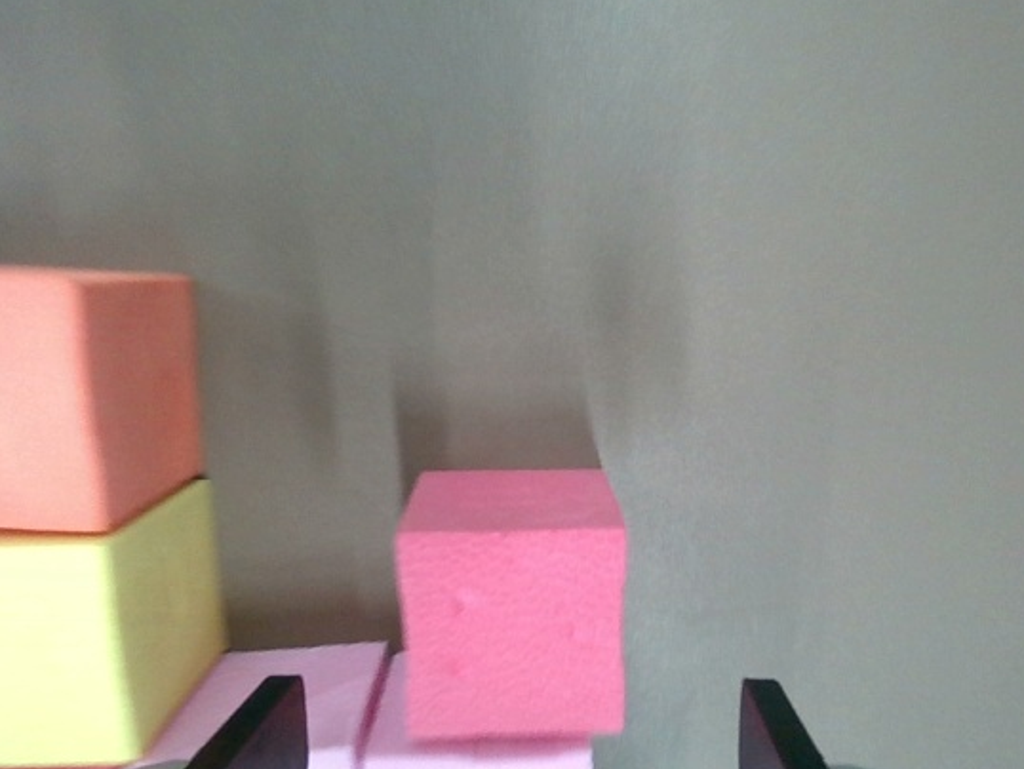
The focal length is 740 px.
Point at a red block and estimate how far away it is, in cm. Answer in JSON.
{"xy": [511, 596], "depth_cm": 18.3}
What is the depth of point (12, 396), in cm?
17.0
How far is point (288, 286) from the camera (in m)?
0.227
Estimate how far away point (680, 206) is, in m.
0.230
